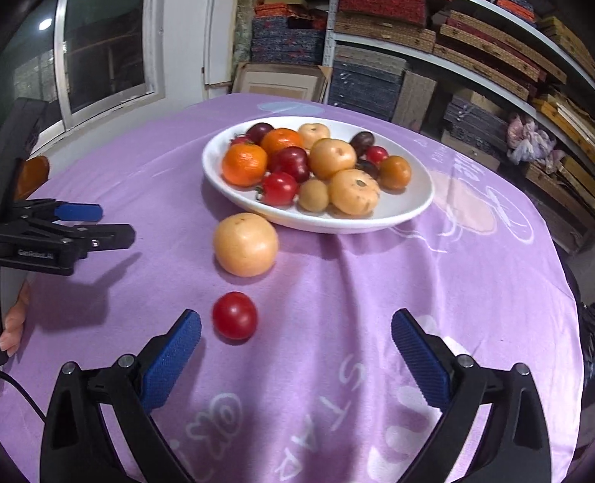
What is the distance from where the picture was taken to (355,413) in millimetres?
106

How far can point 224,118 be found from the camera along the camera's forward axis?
1.433ft

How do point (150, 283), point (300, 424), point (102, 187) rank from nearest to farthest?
point (300, 424)
point (150, 283)
point (102, 187)

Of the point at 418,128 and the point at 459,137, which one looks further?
the point at 418,128

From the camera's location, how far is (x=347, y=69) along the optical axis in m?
1.041

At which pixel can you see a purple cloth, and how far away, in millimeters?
(376,301), 160 millimeters

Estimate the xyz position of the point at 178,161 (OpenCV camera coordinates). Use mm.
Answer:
(-166, -113, 288)

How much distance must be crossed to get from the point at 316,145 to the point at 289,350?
0.179 metres

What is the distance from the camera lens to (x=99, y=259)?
162 millimetres

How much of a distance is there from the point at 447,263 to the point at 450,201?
13.5 cm

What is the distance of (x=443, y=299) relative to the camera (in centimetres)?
16.6

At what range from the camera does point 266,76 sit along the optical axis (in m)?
1.187

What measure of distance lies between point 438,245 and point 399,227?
0.047 m

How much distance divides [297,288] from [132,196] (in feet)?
0.739

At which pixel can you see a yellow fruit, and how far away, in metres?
[246, 245], 0.148 metres

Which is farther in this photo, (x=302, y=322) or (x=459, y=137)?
(x=459, y=137)

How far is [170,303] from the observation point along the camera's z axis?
145 millimetres

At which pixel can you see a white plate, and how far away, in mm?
(414, 209), 185 mm

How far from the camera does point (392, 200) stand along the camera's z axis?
0.783ft

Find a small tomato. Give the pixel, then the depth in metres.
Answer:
(235,315), 0.124 metres

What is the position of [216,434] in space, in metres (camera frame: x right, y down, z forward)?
(-0.044, 0.105, 0.091)
